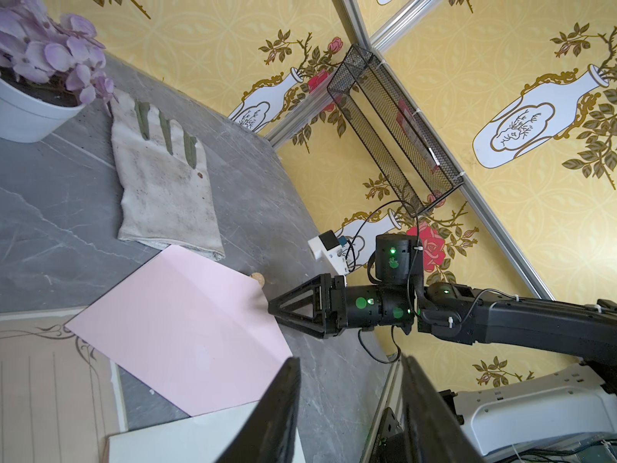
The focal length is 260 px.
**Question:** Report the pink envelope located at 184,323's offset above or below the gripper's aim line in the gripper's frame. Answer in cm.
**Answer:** down 12.8 cm

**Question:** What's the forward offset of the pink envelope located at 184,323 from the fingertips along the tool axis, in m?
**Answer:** 0.142 m

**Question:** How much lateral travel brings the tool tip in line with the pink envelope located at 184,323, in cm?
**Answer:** left 17.6 cm

